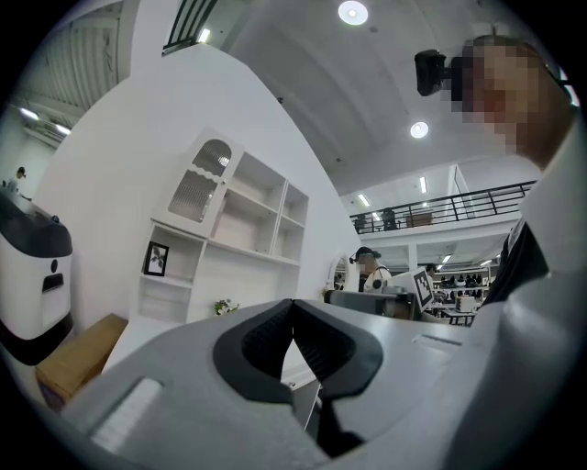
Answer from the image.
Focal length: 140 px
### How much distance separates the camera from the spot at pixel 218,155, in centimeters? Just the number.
71

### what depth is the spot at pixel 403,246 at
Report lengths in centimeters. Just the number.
347

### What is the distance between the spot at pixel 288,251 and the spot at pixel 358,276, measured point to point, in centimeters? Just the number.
191

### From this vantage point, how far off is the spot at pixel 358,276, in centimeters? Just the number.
243

